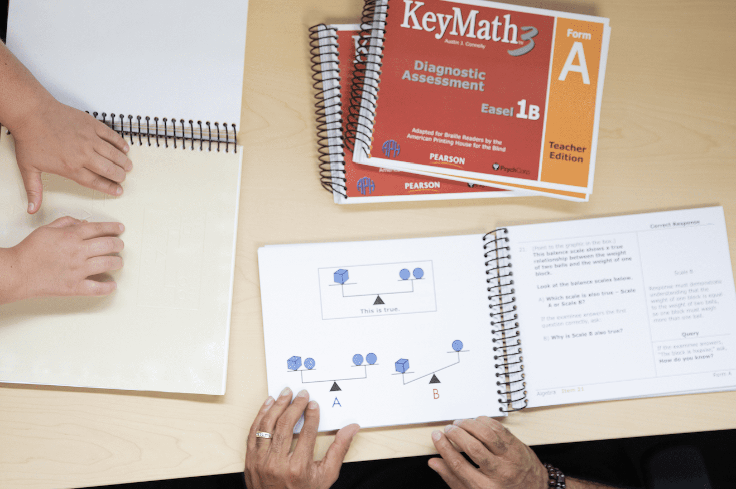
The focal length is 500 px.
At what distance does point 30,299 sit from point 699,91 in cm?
121

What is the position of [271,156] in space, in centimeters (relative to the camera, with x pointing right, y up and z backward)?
(-17, 15, -86)

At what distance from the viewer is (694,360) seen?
90cm

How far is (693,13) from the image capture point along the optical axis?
94cm

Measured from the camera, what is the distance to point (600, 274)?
2.95 ft

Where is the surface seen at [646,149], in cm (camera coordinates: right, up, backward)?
(50, 17, -93)

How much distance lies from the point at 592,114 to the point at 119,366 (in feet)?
2.95

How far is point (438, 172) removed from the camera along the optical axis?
0.86m

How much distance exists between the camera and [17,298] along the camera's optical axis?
0.74 metres

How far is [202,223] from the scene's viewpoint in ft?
2.68

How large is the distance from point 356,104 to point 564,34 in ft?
1.24

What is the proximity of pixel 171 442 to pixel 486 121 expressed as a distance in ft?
2.47

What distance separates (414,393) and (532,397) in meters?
0.21

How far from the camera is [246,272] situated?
2.76 feet

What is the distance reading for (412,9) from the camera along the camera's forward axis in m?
0.85

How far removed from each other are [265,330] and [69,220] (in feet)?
1.17

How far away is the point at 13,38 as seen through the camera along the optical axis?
800 mm

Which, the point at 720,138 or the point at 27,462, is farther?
the point at 720,138

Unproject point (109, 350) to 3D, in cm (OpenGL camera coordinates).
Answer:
(-42, -17, -78)

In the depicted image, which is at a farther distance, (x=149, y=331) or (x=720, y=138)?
(x=720, y=138)
